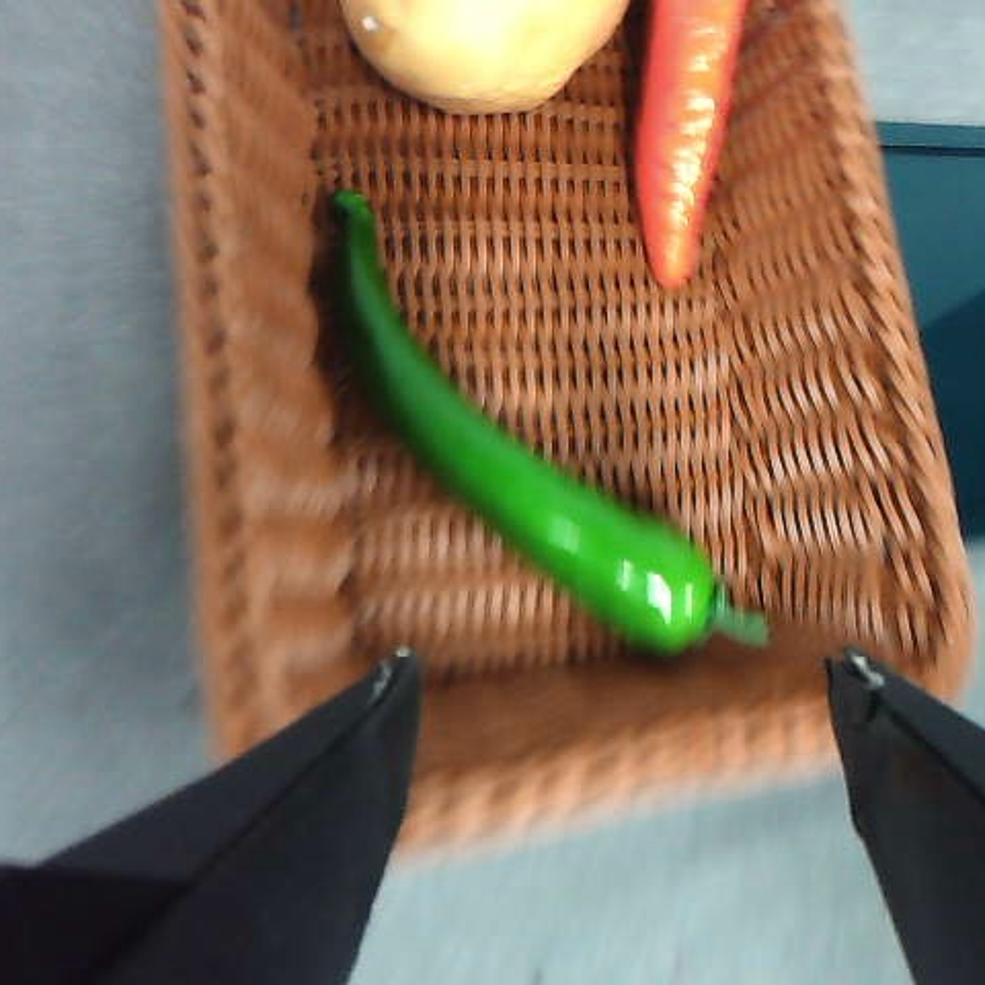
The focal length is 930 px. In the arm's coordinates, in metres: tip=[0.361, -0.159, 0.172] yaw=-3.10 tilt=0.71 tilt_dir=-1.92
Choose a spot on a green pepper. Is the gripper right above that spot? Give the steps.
Green pepper: at (639, 575)
Spot straight below the gripper: (495, 721)
Error right in the image: about 0.038 m
Error up in the image: about 0.038 m
Image right, in the arm's axes = (cos(yaw), sin(yaw)) = (cos(-3.10), sin(-3.10)) = (-0.999, -0.042)
Image up, in the arm's axes = (-sin(yaw), cos(yaw)) = (0.042, -0.999)
Move = error right * image right + error up * image up = 0.038 * (-0.999, -0.042) + 0.038 * (0.042, -0.999) = (-0.036, -0.040) m
Goal = tip + move = (0.361, -0.159) + (-0.036, -0.040) = (0.325, -0.199) m
Distance to move = sqrt((-0.036)^2 + (-0.040)^2) = 0.054 m
Lined up (within 0.02 m)? 0.054 >= 0.02, so no
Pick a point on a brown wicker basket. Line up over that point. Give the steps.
Brown wicker basket: at (752, 405)
Spot straight below the gripper: (495, 721)
Error right in the image: about 0.086 m
Error up in the image: about 0.103 m
Image right, in the arm's axes = (cos(yaw), sin(yaw)) = (cos(-3.10), sin(-3.10)) = (-0.999, -0.042)
Image up, in the arm's axes = (-sin(yaw), cos(yaw)) = (0.042, -0.999)
Move = error right * image right + error up * image up = 0.086 * (-0.999, -0.042) + 0.103 * (0.042, -0.999) = (-0.082, -0.107) m
Goal = tip + move = (0.361, -0.159) + (-0.082, -0.107) = (0.279, -0.266) m
Distance to move = sqrt((-0.082)^2 + (-0.107)^2) = 0.135 m
Already lined up (within 0.02 m)? 0.135 >= 0.02, so no
